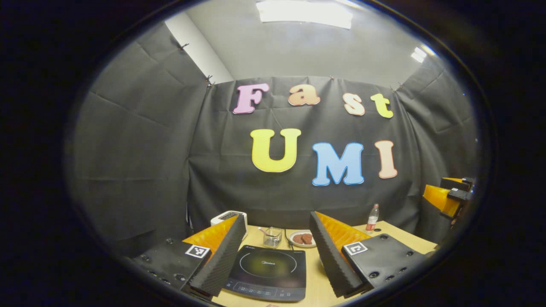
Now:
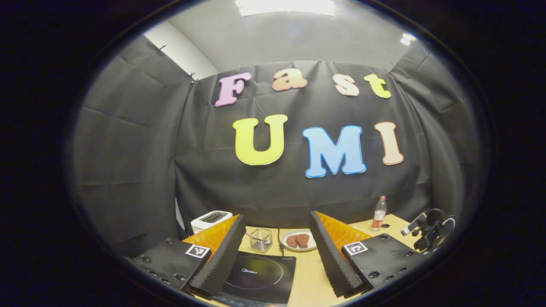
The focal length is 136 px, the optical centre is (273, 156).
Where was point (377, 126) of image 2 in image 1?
[377, 144]
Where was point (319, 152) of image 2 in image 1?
[325, 164]
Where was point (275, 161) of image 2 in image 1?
[287, 170]
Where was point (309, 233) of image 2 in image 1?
[311, 233]
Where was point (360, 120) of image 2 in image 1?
[363, 138]
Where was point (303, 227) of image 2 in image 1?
[305, 228]
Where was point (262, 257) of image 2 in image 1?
[275, 251]
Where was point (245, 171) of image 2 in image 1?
[259, 176]
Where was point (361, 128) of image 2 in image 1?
[363, 146]
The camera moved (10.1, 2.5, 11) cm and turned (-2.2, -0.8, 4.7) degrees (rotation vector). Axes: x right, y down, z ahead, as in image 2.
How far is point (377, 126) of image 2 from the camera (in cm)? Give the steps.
Match in image 1: (377, 144)
Lens distortion: too large to triangulate
Depth by eye ≈ 70.9 cm
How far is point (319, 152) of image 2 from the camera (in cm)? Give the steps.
Match in image 1: (325, 164)
Lens distortion: small
With the camera's turn undone = (325, 164) rotated by (2.2, 0.8, -4.7) degrees = (327, 154)
Shift in x = 327 - 319 = 8 px, too small to triangulate
Depth by eye ≈ 76.0 cm
